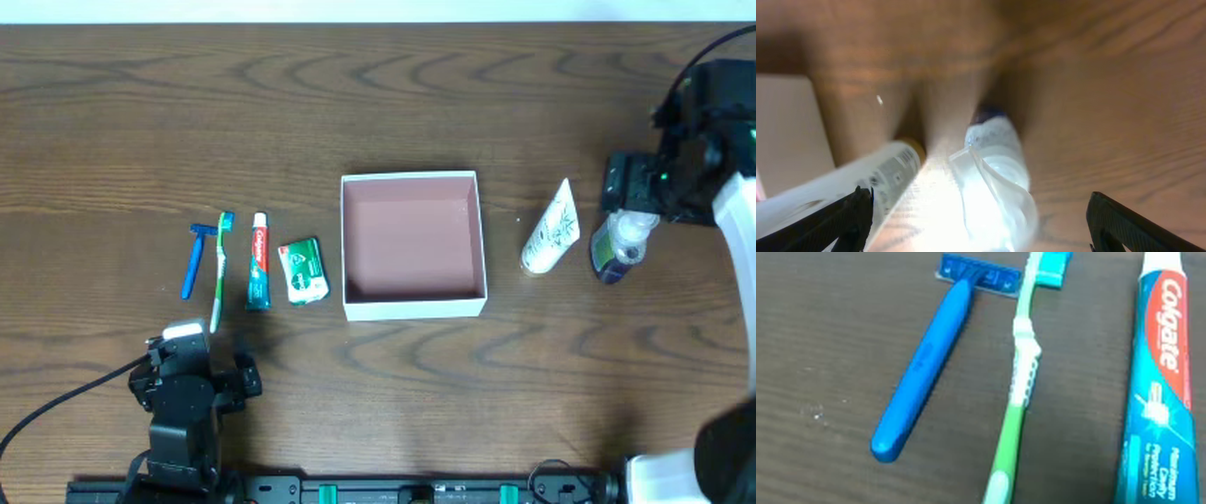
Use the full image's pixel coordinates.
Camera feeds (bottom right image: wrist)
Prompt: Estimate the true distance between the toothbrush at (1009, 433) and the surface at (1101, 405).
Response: 1.7 inches.

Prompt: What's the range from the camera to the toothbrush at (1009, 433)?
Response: 8.6 inches.

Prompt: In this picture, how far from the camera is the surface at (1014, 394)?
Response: 9.1 inches.

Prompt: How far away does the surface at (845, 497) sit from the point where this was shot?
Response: 8.2 inches.

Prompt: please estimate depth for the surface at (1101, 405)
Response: 9.2 inches.

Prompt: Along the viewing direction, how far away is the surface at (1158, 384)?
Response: 8.7 inches.

